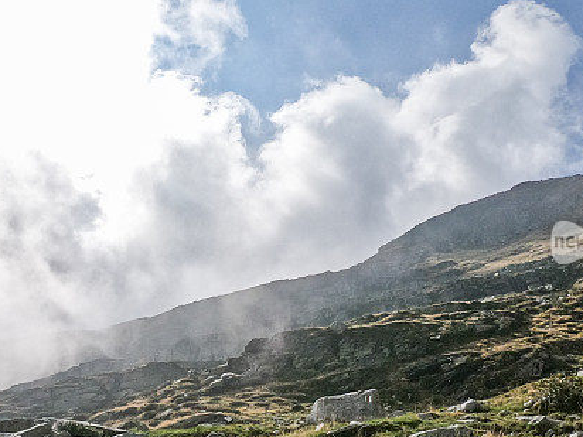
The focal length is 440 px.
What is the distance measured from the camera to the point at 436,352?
57.5 metres

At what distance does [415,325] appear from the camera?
73041 millimetres

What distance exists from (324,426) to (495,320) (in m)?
55.6

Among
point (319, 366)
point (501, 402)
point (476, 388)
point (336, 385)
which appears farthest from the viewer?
point (319, 366)

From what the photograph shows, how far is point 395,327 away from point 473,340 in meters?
17.0

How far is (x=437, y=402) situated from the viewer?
4118cm

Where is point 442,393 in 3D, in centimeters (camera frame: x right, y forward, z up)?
(1568, 4356, -1870)

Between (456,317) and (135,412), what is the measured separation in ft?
197

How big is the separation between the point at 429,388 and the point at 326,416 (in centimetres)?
2936

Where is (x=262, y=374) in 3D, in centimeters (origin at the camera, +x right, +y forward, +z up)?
(-513, 7806, -2953)

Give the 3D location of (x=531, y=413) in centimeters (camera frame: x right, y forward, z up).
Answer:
(882, 1532, -735)

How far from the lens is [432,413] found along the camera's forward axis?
18131 mm

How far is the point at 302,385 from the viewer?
6705cm

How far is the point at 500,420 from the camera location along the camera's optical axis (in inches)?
562

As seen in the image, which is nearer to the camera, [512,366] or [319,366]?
[512,366]

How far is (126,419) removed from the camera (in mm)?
71919

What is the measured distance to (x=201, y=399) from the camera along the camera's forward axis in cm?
7087

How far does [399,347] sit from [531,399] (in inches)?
1942

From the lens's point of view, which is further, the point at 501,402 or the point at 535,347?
the point at 535,347

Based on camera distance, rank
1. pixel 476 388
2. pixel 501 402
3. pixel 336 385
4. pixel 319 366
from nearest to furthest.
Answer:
1. pixel 501 402
2. pixel 476 388
3. pixel 336 385
4. pixel 319 366

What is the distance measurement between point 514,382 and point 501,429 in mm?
31445

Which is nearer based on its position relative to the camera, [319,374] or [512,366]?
[512,366]

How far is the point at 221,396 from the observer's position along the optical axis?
232ft
